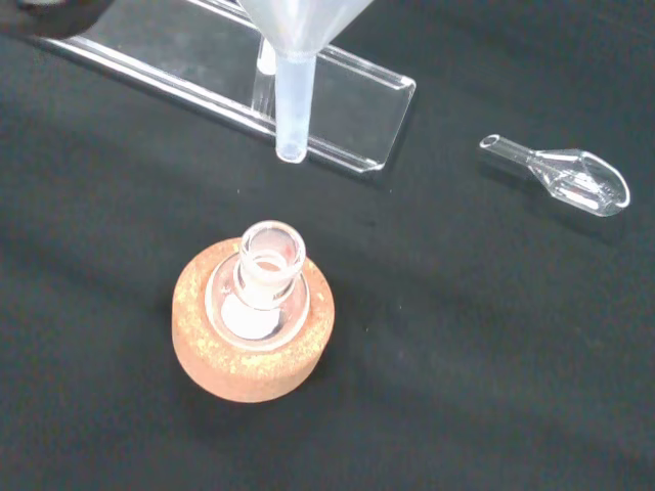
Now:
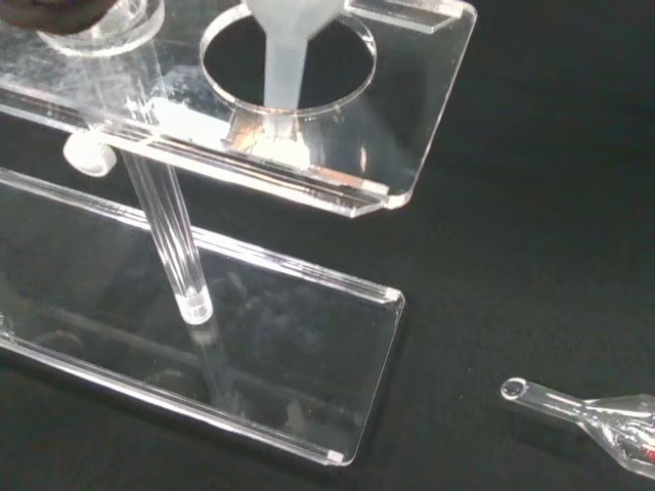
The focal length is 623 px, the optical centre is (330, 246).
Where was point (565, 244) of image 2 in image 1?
[522, 75]
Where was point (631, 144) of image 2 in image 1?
[569, 26]
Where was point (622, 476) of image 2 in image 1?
[554, 202]
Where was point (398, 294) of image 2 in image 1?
[411, 81]
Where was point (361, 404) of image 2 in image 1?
[385, 140]
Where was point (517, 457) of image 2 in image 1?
[488, 183]
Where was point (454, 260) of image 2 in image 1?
[448, 71]
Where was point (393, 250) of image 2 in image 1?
[405, 57]
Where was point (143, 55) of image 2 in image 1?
out of view
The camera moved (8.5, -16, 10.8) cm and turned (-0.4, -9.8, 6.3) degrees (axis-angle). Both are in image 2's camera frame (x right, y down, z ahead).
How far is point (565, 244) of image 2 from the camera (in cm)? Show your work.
Match in image 1: (522, 75)
Lens distortion: small
With the camera's turn undone = (522, 75) rotated by (0.4, 9.8, -6.3) degrees = (624, 31)
Parallax in y = 31 − 244 = -213 px
Pixels from centre = 31 − 246 = -215 px
Depth = (focal length × move down − pixels from centre × move ahead) ÷ parallax = (623 × (-16) − (-215) × 10.8) ÷ (-213) = (-9968 − (-2322)) ÷ (-213) = -7646 ÷ (-213) = 35.9 cm
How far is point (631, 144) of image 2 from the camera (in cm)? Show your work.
Match in image 1: (569, 26)
Lens distortion: small
With the camera's turn undone = (569, 26) rotated by (0.4, 9.8, -6.3) degrees = (673, -31)
Parallax in y = -31 − 144 = -175 px
Pixels from centre = -31 − 246 = -277 px
Depth = (focal length × move down − pixels from centre × move ahead) ÷ parallax = (623 × (-16) − (-277) × 10.8) ÷ (-175) = (-9968 − (-2991.6)) ÷ (-175) = -6976.4 ÷ (-175) = 39.9 cm
